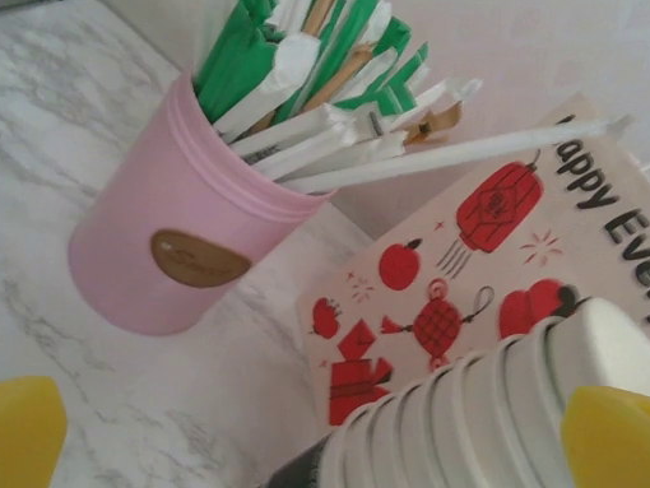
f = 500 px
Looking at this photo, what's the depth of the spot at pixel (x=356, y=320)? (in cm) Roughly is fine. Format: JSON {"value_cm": 38}
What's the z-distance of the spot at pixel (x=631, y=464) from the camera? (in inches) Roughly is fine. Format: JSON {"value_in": 3}
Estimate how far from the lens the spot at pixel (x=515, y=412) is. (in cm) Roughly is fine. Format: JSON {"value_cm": 17}
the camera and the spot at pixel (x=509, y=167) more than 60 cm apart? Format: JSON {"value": false}
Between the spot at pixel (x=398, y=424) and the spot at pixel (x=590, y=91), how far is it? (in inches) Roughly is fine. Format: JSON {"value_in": 16}
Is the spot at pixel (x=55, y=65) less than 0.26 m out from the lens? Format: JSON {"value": false}
